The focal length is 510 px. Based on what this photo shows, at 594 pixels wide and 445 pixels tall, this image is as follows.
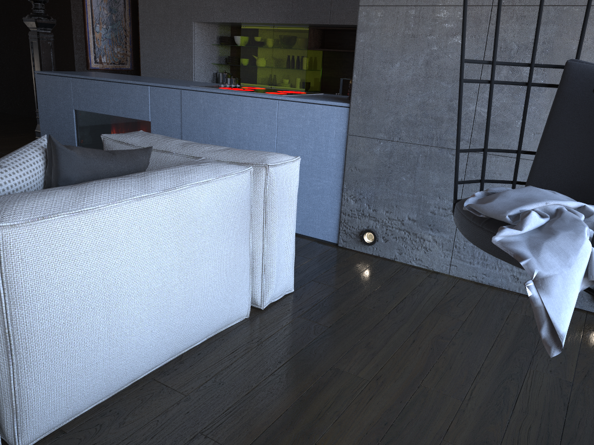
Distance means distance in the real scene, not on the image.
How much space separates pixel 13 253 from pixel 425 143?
202cm

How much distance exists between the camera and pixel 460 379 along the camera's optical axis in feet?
6.05

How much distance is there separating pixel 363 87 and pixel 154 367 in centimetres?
180

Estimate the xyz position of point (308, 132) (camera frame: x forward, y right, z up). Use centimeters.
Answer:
(303, 7, 55)

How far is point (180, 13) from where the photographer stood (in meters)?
6.26

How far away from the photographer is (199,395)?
1672 millimetres

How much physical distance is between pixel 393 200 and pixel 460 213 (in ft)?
4.45

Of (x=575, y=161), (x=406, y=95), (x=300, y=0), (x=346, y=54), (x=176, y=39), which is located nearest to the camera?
(x=575, y=161)

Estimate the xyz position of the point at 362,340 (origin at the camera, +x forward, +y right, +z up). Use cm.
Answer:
(206, 26, -46)

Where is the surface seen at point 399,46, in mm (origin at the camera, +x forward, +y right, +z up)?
(2615, 523, 912)

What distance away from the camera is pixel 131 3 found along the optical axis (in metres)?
7.45

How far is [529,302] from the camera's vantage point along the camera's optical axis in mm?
2496

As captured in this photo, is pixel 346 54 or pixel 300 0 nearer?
pixel 300 0

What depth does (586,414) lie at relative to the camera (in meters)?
1.70

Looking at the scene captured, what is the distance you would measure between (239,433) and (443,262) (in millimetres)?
1619

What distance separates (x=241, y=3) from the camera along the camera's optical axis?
5.76 metres

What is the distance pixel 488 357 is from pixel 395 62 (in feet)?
4.98

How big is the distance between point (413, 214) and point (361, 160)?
0.41m

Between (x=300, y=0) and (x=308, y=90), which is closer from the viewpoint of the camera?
(x=300, y=0)

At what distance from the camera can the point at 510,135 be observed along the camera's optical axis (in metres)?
2.43

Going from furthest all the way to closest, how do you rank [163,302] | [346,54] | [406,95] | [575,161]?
[346,54] > [406,95] > [163,302] > [575,161]

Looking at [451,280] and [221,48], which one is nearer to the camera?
[451,280]

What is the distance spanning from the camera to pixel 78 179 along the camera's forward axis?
169cm
